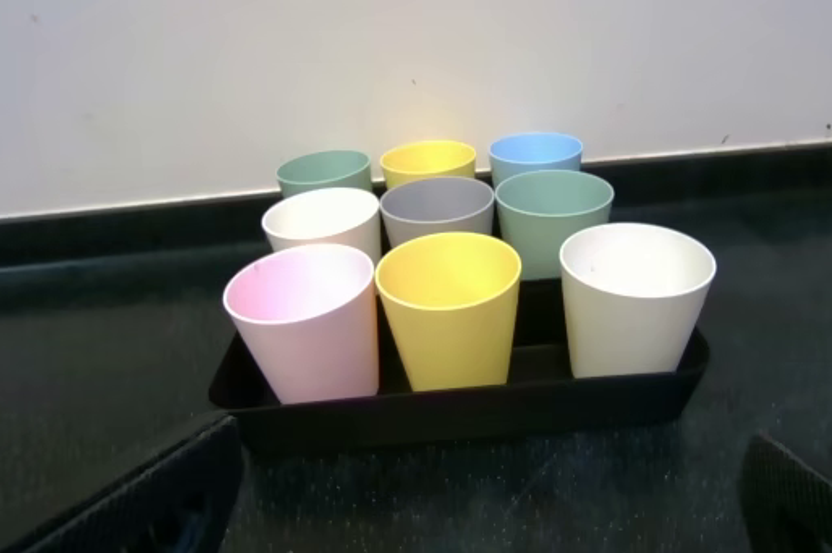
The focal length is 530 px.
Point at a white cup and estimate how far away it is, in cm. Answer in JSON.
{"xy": [638, 269], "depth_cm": 33.1}
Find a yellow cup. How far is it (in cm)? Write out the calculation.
Pixel: (447, 275)
Endpoints: (445, 233), (458, 387)
Size in pixels = √((458 − 445)² + (387 − 233)²) = 155 px
Actual size ≈ 9.4 cm
Depth = focal length × actual size ÷ size in pixels = 530 × 9.4 ÷ 155 = 32.1 cm
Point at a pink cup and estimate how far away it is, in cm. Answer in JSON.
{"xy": [324, 354], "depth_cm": 27.2}
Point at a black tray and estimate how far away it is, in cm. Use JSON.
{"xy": [544, 403], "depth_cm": 28.9}
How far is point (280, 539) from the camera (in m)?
0.255
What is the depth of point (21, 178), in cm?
50.8
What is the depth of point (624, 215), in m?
0.541
